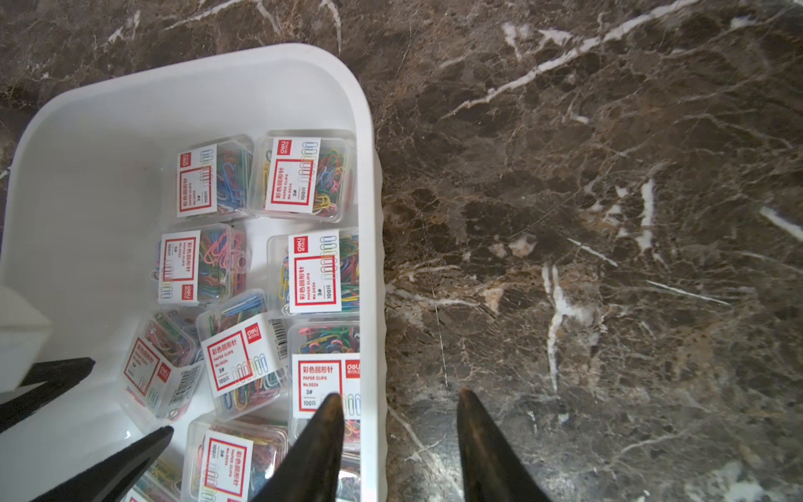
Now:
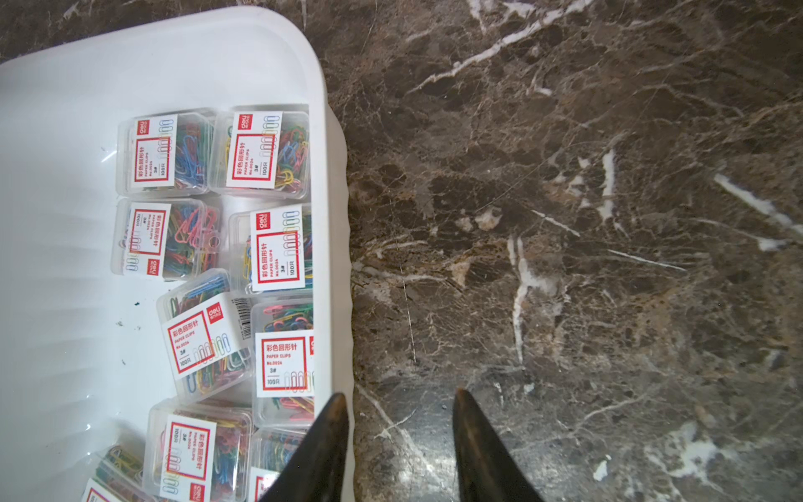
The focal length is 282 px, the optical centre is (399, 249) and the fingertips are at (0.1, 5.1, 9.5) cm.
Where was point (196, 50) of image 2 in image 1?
[243, 84]
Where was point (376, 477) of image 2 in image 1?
[406, 500]
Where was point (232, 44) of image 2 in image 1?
[279, 77]
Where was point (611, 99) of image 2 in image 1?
[650, 128]
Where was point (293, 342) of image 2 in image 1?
[329, 365]
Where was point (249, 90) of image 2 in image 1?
[288, 117]
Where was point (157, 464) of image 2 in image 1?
[195, 478]
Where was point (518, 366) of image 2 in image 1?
[553, 395]
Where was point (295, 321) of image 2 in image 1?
[330, 343]
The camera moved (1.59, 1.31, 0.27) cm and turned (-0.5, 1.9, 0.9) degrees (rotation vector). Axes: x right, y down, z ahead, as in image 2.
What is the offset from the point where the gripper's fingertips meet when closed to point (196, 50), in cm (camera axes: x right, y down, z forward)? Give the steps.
Same point in image 1: (243, 84)
Lens distortion: small
With the camera's turn undone = (243, 84) rotated by (0.5, -1.9, -0.9) degrees = (227, 80)
Parallax in x = 227 - 196 = 31 px
Pixels from centre = 227 - 399 = -172 px
Depth = (focal length * move right - pixels from centre * move ahead) / parallax = (282 * 1.59 - (-172) * 0.27) / 31 = (448.38 - (-46.44)) / 31 = 494.82 / 31 = 16.0 cm
Right of the camera ~ -11.6 cm
Down from the camera ~ -10.6 cm
From the fingertips = (right, down, depth) - fingertips = (-11.6, -10.6, 16.0) - (0.1, 5.1, 9.5) = (-11.7, -15.7, 6.5) cm
Between the fingers? no
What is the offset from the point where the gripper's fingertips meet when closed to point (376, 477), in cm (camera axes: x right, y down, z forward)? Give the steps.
Same point in image 1: (406, 500)
Lens distortion: small
With the camera's turn undone = (406, 500) rotated by (0.5, -1.9, -0.9) degrees = (401, 495)
Parallax in x = 401 - 376 = 25 px
Pixels from centre = 401 - 399 = 2 px
Depth = (focal length * move right - pixels from centre * move ahead) / parallax = (282 * 1.59 - 2 * 0.27) / 25 = (448.38 - 0.54) / 25 = 447.84 / 25 = 17.9 cm
Right of the camera ~ -1.5 cm
Down from the camera ~ 13.5 cm
From the fingertips = (right, down, depth) - fingertips = (-1.5, 13.5, 17.9) - (0.1, 5.1, 9.5) = (-1.6, 8.4, 8.4) cm
Between the fingers? no
